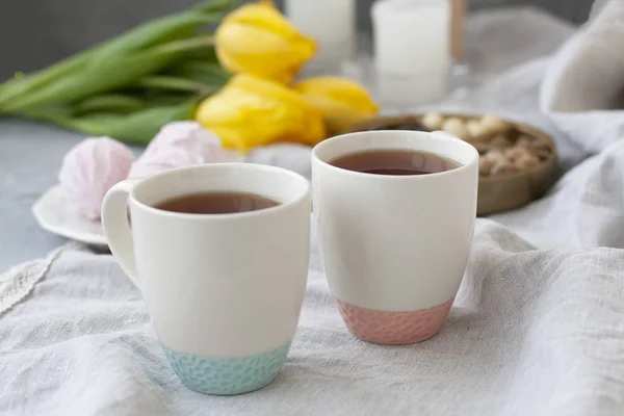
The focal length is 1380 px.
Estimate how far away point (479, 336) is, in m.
0.722
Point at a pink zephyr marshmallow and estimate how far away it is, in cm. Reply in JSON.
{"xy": [178, 149], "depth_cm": 86.0}
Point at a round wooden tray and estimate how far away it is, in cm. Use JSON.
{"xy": [500, 183], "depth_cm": 89.0}
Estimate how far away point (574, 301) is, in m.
0.691
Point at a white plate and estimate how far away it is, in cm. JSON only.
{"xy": [95, 233], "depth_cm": 86.5}
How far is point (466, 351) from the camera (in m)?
0.712
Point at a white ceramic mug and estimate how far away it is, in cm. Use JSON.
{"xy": [216, 269], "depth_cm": 64.5}
